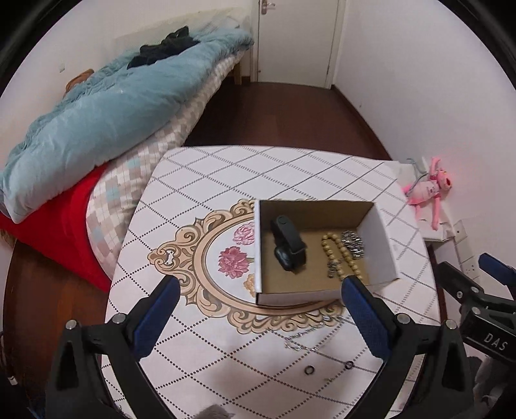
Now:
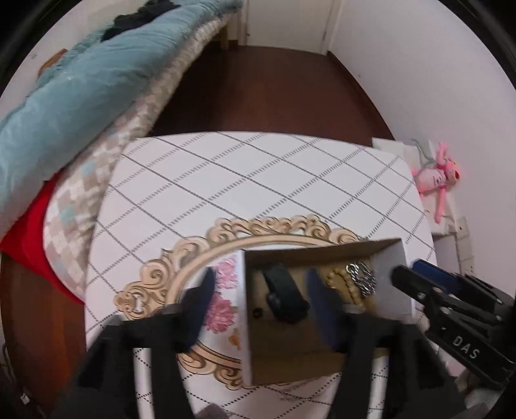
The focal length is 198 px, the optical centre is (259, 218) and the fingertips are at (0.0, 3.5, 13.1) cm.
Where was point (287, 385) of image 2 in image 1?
[293, 331]
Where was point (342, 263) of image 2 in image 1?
[334, 231]
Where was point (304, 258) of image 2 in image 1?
[305, 221]
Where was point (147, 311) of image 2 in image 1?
[177, 263]
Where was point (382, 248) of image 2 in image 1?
[363, 215]
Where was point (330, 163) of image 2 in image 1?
[325, 167]
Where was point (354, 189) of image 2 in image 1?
[343, 184]
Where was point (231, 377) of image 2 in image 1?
[242, 320]
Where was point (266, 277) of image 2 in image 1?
[275, 227]
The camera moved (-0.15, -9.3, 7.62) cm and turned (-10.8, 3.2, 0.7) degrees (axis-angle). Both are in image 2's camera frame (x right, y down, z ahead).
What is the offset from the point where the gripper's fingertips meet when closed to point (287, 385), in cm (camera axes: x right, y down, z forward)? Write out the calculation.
Same point in image 1: (293, 331)
Lens distortion: too large to triangulate
Estimated depth: about 16.6 cm
Right of the camera: about 3.2 cm
Down from the camera: about 19.2 cm
Offset = (right, down, depth) - fingertips = (3.2, 19.2, 16.6) - (0.0, 3.5, 13.1) = (3.2, 15.7, 3.5) cm
Between the fingers? no
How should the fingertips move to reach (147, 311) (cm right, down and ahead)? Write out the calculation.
Same point in image 1: (177, 263)
Lens distortion: too large to triangulate
Estimated depth: about 18.7 cm
Right of the camera: about -13.2 cm
Down from the camera: about 10.9 cm
Offset = (right, down, depth) - fingertips = (-13.2, 10.9, 18.7) - (0.0, 3.5, 13.1) = (-13.2, 7.4, 5.6) cm
Between the fingers? no
